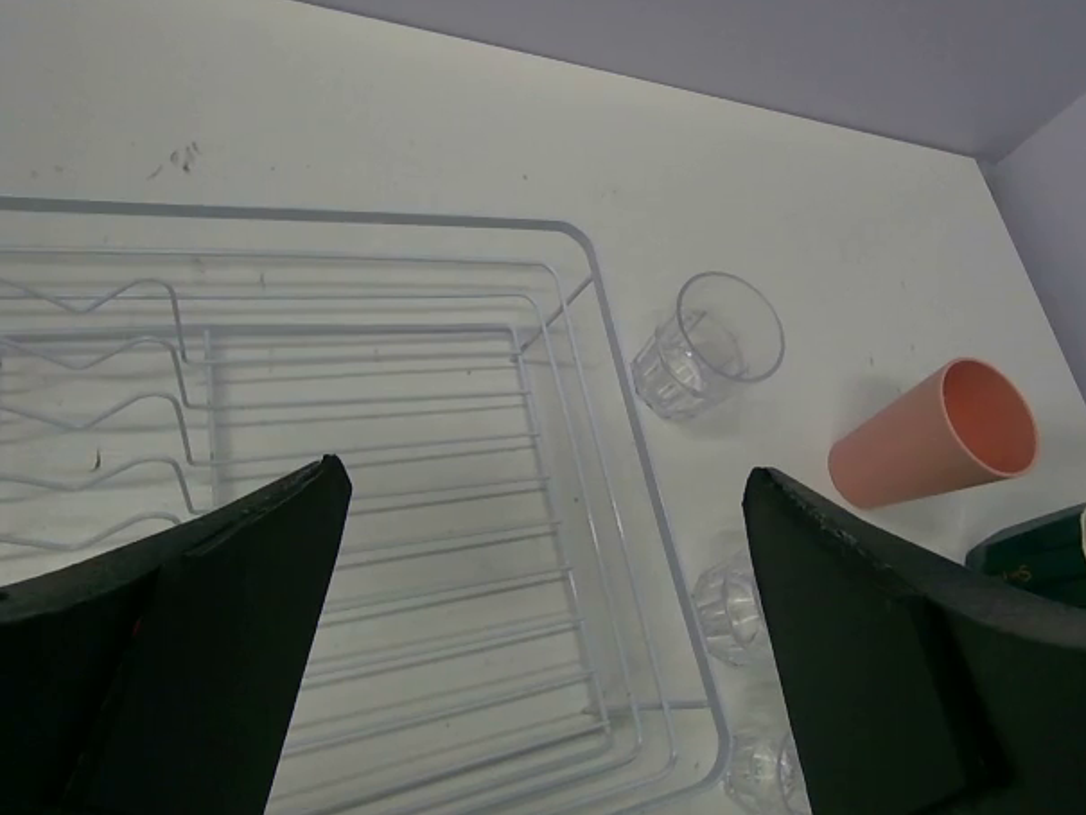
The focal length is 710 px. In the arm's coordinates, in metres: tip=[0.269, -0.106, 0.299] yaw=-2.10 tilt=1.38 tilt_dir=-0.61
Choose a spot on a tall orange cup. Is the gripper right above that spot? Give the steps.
Tall orange cup: pixel (884, 458)
Spot straight below the gripper: (362, 653)
Error right in the picture: about 0.342 m
Error up in the picture: about 0.148 m
Picture right, in the arm's axes = (cos(yaw), sin(yaw)) = (cos(-2.10), sin(-2.10)) = (-0.505, -0.863)
Picture up, in the arm's axes = (-sin(yaw), cos(yaw)) = (0.863, -0.505)
Move = error right * picture right + error up * picture up = 0.342 * (-0.505, -0.863) + 0.148 * (0.863, -0.505) = (-0.045, -0.370) m
Goal = tip + move = (0.269, -0.106) + (-0.045, -0.370) = (0.224, -0.476) m
Distance to move = sqrt((-0.045)^2 + (-0.370)^2) = 0.373 m
Lined up (within 0.02 m)? 0.373 >= 0.02, so no
